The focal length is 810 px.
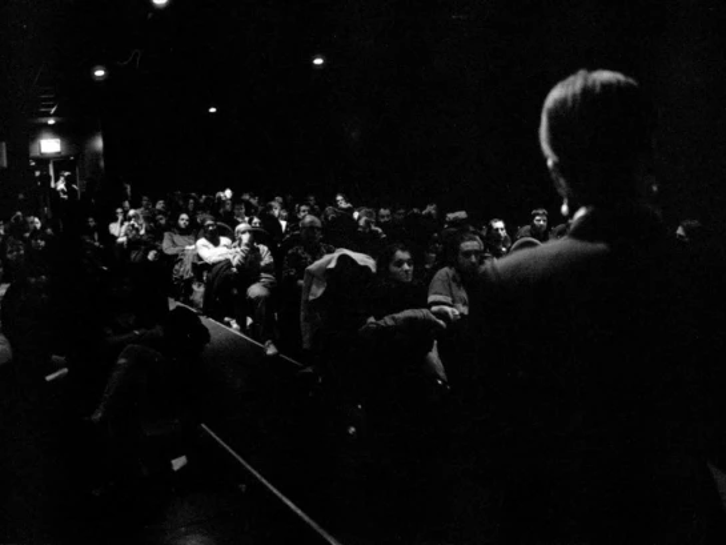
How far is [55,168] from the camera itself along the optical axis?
82.5 ft

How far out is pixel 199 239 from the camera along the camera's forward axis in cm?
1133

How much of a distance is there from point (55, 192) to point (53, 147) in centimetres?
926

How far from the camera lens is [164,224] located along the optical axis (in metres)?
14.8

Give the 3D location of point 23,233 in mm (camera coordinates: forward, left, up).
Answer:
(8365, 3353, 384)

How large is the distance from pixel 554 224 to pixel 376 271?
4.20m

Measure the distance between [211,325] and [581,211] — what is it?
952 centimetres

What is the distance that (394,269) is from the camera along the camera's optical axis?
487 cm

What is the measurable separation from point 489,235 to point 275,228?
3381 millimetres

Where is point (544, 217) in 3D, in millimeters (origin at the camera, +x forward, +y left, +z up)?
(7567, -1724, 520)

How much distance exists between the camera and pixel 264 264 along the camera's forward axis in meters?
8.13

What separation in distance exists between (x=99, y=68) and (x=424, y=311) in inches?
591

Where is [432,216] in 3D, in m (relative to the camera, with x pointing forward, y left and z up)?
(9.69, -0.84, 0.67)

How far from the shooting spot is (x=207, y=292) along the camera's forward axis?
34.9 feet

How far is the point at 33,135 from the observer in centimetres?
2375

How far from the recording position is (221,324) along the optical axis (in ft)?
33.7

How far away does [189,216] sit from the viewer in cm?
1635
